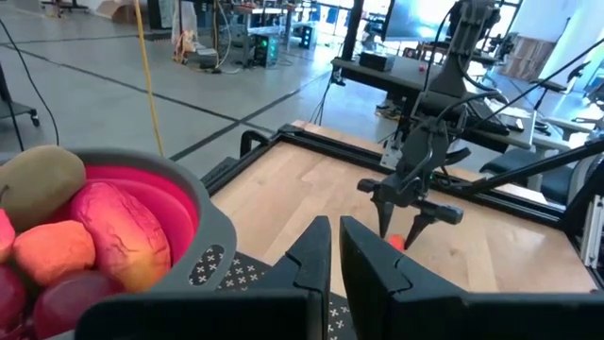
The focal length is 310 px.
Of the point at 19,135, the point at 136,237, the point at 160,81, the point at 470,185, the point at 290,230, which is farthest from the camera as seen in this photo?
the point at 160,81

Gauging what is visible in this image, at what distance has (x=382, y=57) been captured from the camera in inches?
46.80

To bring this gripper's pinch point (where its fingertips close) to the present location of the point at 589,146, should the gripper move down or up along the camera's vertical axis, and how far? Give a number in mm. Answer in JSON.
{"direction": "up", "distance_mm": 72}

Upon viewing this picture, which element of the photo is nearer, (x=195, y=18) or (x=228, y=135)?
(x=228, y=135)

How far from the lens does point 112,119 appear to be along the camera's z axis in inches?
106.95

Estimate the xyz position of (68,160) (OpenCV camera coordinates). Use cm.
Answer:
(-19.2, -1.1, 24.6)

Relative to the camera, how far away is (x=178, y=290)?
169 mm

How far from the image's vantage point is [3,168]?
22.1cm

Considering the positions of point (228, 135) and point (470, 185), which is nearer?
point (470, 185)

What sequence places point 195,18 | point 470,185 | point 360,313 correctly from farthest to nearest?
point 195,18 → point 470,185 → point 360,313

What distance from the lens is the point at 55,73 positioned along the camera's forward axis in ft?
11.257

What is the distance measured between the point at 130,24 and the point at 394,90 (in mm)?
6406

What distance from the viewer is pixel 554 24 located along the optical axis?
4233mm

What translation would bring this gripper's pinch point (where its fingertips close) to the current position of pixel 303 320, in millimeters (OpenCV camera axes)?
(-10, -1, -73)

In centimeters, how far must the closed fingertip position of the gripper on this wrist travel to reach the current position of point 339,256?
43.1

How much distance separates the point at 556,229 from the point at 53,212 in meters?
0.906

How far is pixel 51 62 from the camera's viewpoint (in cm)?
367.1

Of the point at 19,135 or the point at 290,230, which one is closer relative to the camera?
the point at 290,230

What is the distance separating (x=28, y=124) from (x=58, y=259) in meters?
3.036

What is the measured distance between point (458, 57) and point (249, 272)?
0.483 metres

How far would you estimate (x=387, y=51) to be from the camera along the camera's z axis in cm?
127.0

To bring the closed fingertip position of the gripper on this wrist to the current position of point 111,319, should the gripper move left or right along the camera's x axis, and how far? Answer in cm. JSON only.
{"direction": "left", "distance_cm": 3.3}

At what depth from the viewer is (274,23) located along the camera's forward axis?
544.6 cm

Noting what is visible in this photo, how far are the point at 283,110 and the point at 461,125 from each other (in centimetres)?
315.3

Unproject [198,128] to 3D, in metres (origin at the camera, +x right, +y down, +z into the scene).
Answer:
(-0.986, -0.411, 2.843)

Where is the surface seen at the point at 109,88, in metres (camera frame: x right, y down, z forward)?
(-2.140, -0.932, 3.329)

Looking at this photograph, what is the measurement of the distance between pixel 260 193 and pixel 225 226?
41.6 cm
